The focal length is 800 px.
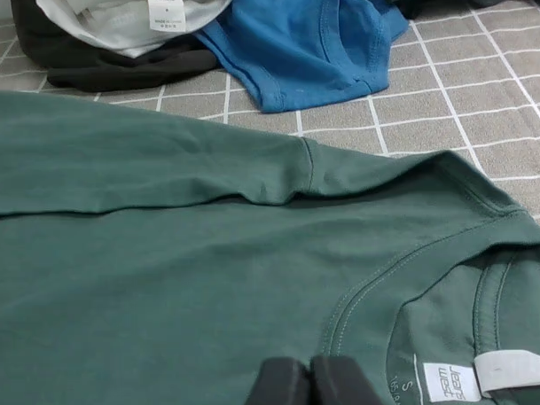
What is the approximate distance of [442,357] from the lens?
32.8 centimetres

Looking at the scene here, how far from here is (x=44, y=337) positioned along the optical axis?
37.2 centimetres

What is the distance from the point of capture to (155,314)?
0.378 meters

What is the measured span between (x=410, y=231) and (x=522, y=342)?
3.53 inches

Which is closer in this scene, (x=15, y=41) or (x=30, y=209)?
(x=30, y=209)

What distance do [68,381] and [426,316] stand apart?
15.7 cm

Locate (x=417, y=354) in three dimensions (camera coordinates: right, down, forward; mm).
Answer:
(61, 63, 331)

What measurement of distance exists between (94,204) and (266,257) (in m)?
0.116

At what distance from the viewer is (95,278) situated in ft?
1.324

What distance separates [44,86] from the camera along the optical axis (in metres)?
0.618

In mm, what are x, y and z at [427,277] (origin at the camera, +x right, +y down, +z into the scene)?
(71, 34, 362)

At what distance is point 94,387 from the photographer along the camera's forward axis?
1.127 feet

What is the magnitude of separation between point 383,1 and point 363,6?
45 mm

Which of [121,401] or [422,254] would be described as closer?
[121,401]

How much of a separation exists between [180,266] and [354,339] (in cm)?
10.5

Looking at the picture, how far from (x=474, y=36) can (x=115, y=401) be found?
395 mm

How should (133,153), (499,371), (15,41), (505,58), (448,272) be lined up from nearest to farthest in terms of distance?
(499,371)
(448,272)
(133,153)
(505,58)
(15,41)

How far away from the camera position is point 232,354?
35.0 cm

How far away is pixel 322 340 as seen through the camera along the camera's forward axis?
348 millimetres

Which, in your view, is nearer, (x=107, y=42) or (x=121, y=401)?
(x=121, y=401)

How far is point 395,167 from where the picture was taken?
0.428 metres

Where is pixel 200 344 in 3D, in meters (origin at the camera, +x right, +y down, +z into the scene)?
(-0.031, 0.063, 0.358)

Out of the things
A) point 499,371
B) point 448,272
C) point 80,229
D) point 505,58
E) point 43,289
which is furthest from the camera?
point 505,58
